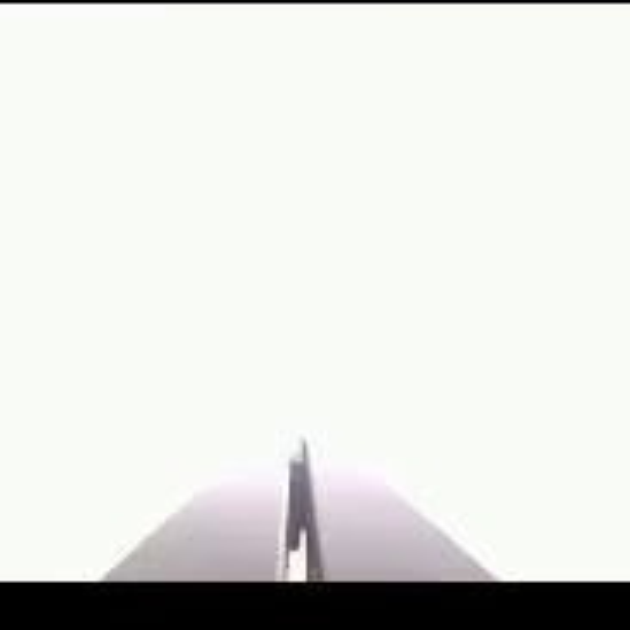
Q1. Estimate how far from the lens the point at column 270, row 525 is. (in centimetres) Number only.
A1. 11.4

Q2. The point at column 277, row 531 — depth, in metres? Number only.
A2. 0.113

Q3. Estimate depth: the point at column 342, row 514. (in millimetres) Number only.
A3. 118

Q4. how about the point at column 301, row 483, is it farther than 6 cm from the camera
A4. yes

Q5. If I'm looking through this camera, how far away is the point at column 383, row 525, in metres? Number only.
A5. 0.115

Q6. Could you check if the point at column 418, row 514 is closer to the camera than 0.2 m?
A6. yes

